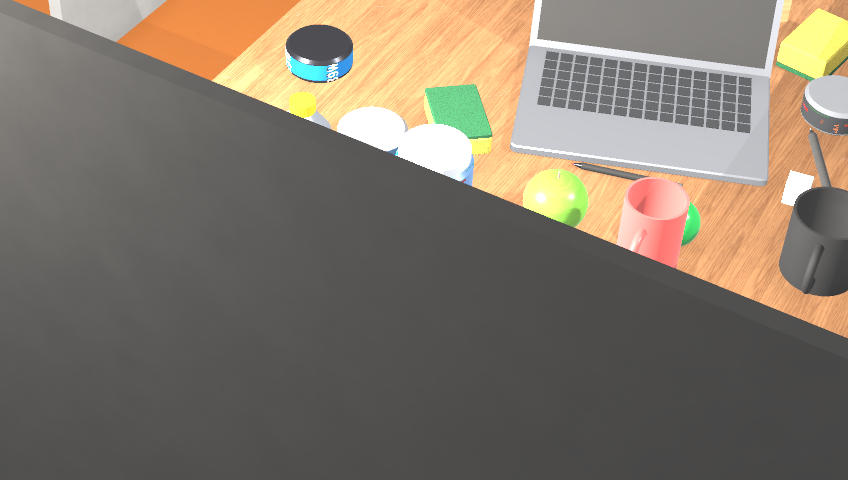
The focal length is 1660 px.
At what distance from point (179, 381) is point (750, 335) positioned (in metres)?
0.655

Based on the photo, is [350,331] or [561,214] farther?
[561,214]

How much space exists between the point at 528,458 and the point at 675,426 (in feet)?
0.553

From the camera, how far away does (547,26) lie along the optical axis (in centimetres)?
213.3

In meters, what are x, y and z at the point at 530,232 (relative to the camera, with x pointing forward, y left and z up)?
(1.280, -0.082, 0.006)

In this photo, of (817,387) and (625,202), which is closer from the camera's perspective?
(817,387)

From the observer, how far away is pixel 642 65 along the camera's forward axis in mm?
2122

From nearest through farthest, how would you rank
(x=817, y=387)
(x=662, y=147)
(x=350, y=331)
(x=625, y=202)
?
(x=817, y=387)
(x=350, y=331)
(x=625, y=202)
(x=662, y=147)

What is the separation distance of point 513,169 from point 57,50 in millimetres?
692

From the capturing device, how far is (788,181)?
76.55 inches

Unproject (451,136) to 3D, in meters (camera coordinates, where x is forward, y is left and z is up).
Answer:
(1.819, -0.030, 0.113)

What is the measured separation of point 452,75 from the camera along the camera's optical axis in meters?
2.110

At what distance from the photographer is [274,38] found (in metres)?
2.151

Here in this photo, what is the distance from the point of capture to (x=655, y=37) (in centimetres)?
212.0

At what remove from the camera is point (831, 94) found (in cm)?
205.9

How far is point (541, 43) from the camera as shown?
214.2 centimetres

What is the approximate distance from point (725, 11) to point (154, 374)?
886mm
